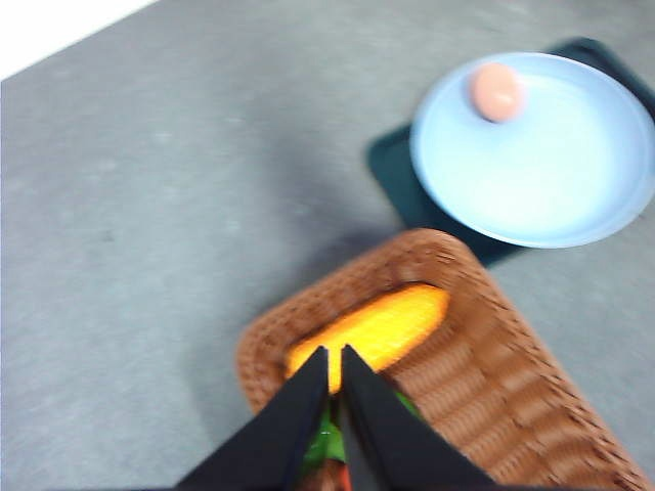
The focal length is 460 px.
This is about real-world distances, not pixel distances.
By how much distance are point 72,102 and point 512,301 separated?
54.2 cm

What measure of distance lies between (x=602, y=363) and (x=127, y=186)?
483mm

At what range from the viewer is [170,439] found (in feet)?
1.300

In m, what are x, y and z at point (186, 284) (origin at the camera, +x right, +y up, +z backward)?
(-0.148, -0.039, -0.449)

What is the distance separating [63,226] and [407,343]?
1.253ft

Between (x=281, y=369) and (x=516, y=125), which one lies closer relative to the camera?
(x=281, y=369)

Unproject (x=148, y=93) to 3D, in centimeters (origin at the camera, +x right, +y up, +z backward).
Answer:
(-22.5, 17.8, -55.0)

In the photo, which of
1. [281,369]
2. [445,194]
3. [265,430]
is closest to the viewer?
[265,430]

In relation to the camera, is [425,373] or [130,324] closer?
[425,373]

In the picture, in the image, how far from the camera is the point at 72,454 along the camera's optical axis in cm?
40.2

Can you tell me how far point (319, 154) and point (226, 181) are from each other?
0.333ft

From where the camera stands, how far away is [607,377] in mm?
370

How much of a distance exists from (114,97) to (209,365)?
0.349 meters

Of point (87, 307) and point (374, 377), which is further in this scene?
point (87, 307)

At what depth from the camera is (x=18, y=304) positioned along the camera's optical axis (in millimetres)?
465

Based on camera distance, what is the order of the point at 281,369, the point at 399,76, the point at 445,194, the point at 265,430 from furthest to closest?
the point at 399,76 → the point at 445,194 → the point at 281,369 → the point at 265,430

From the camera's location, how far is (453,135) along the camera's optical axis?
18.15 inches

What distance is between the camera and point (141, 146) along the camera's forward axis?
520 millimetres

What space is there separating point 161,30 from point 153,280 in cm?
33.6

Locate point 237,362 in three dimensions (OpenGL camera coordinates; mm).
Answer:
(-77, -88, -348)

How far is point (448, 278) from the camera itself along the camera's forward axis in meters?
0.373

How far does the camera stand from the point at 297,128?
1.645 ft

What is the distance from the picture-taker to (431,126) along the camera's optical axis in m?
0.453
